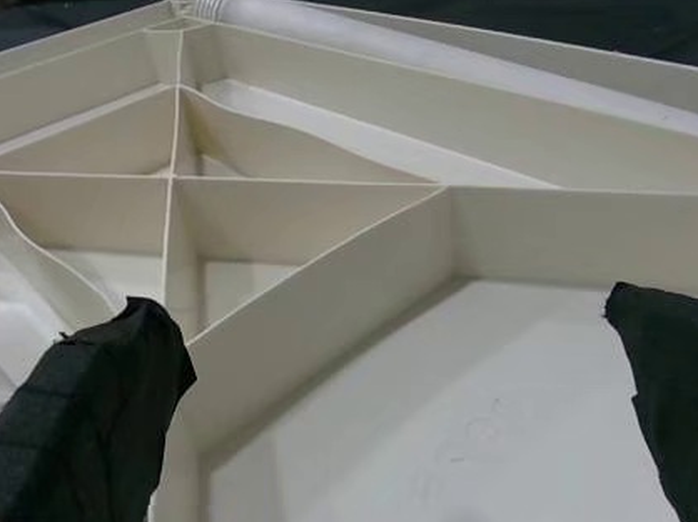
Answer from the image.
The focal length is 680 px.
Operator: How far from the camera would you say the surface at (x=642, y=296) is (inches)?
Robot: 3.6 inches
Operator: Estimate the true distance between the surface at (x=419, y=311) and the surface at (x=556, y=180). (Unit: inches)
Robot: 3.4 inches
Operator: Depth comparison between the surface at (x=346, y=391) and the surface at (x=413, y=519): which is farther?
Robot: the surface at (x=346, y=391)
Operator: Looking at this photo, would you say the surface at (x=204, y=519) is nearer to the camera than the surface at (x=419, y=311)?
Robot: yes
